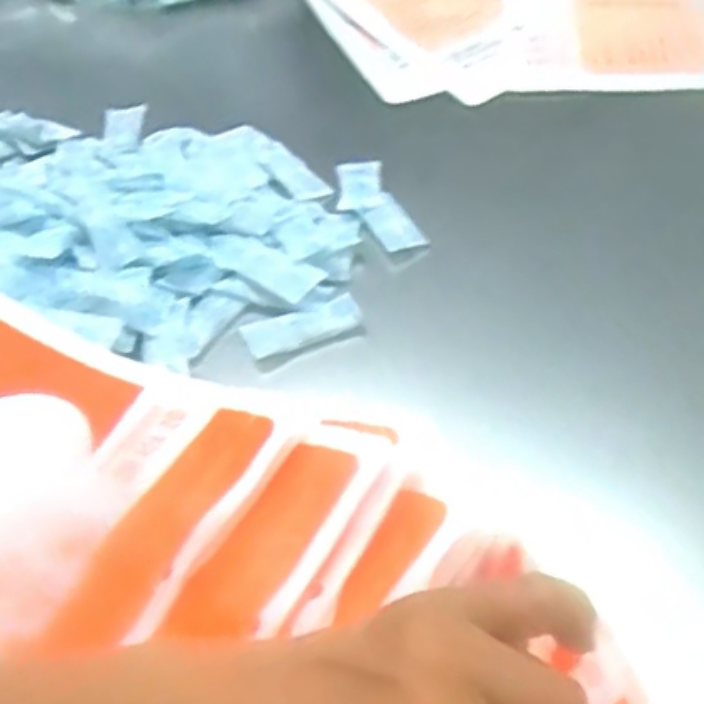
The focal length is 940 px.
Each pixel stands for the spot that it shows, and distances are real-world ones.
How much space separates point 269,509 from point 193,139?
0.400 metres

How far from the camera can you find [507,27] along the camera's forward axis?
2.529 feet

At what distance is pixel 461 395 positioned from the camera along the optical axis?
23.69 inches

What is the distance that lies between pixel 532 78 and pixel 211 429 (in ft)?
1.479

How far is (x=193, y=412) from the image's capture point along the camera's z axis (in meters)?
0.423

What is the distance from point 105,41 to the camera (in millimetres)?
860

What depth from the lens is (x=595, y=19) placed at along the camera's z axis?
2.476ft

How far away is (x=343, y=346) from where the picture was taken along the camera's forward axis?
1.808 feet

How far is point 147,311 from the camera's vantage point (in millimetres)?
552

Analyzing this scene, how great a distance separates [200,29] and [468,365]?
0.438 m

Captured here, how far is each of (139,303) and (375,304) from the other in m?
0.138

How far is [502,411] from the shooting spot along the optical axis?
0.621 m

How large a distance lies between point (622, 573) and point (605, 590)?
0.017 m

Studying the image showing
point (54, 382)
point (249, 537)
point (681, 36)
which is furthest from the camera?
point (681, 36)

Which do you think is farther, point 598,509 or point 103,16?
point 103,16

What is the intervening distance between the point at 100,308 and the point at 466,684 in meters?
0.365

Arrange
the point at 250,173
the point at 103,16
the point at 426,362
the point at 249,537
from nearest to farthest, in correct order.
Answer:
the point at 249,537 → the point at 426,362 → the point at 250,173 → the point at 103,16

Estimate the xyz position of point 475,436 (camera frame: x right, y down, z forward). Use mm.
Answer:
(80, 55, 608)

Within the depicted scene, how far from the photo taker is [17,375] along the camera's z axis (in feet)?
1.632

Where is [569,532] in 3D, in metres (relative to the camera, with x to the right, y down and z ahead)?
(0.147, 0.122, 0.629)

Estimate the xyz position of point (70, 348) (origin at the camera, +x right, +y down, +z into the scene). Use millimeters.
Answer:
(-145, -2, 494)

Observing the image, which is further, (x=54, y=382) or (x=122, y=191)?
(x=122, y=191)

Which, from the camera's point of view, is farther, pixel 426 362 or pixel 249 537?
pixel 426 362
